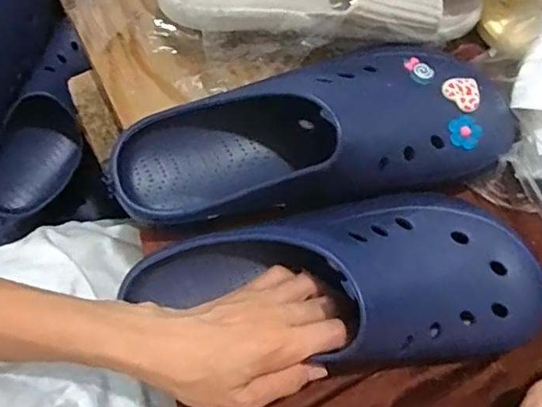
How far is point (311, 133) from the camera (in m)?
0.369
